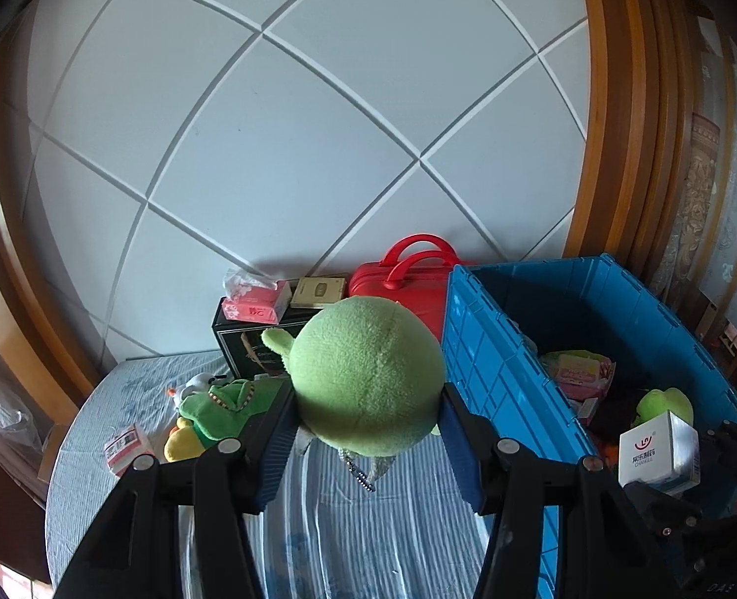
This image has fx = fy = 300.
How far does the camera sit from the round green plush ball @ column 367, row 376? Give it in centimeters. 9.9
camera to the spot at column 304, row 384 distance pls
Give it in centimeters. 10.4
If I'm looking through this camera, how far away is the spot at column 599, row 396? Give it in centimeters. 42.4
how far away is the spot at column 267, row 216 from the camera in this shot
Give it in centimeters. 60.6
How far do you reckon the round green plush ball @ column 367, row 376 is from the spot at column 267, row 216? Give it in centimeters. 58.6
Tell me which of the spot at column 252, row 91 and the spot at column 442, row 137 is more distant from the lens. spot at column 442, row 137
